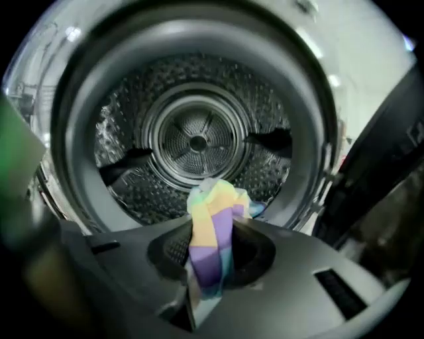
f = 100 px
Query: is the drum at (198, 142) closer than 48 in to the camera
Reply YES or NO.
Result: YES
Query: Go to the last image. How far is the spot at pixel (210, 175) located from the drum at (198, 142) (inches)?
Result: 8.1 in
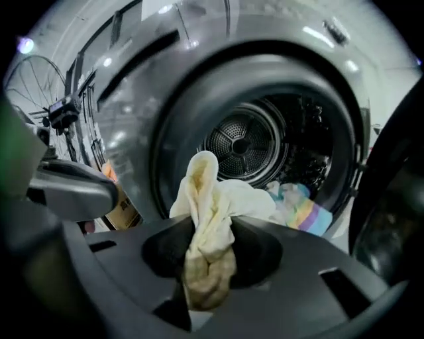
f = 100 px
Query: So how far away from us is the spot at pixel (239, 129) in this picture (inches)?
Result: 21.6 in
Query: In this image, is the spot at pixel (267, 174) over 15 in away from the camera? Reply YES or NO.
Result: YES
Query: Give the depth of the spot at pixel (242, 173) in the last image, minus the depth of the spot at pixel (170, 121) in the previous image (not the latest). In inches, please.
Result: 5.8 in
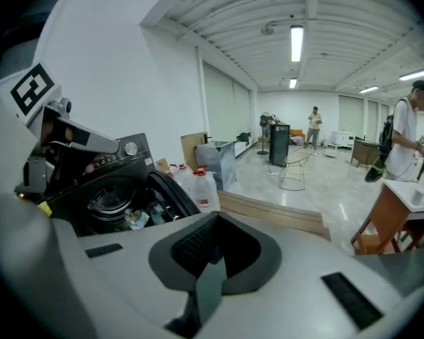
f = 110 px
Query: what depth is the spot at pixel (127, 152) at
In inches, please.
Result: 17.8 in
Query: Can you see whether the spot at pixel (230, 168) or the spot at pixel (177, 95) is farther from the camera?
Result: the spot at pixel (230, 168)
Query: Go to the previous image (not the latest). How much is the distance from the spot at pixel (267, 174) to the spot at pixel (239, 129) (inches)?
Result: 12.9 in
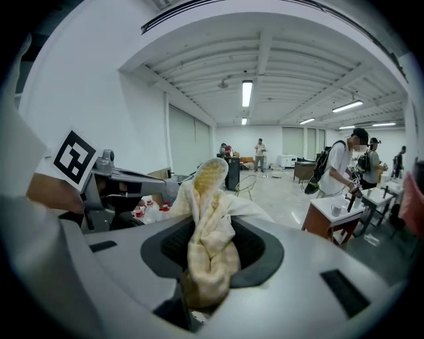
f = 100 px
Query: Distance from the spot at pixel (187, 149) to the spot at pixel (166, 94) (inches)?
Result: 73.1 in
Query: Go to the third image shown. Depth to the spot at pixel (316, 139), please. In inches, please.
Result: 136.2 in
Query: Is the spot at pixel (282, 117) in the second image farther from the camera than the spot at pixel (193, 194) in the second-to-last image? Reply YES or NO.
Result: NO
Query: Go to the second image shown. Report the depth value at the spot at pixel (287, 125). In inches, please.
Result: 18.0 in
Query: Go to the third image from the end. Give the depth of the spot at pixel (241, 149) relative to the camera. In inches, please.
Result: 22.9 in
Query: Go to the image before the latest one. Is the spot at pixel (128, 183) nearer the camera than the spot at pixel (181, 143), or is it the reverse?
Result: the spot at pixel (128, 183)
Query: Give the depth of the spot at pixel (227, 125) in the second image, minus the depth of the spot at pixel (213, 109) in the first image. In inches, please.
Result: 2.8 in
